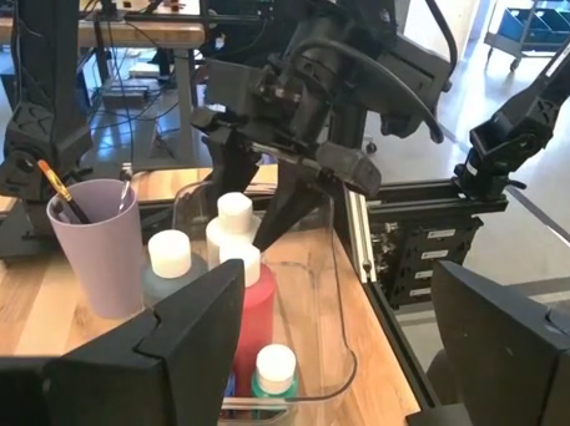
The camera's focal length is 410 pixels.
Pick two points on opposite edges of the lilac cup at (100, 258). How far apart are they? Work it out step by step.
True size ≈ 14.3 cm
Endpoints: (87, 181), (110, 318)
Size in the image = √((110 - 87)² + (318 - 181)²) = 139 px
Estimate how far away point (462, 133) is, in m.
3.036
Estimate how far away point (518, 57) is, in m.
4.418
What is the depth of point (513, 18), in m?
4.413
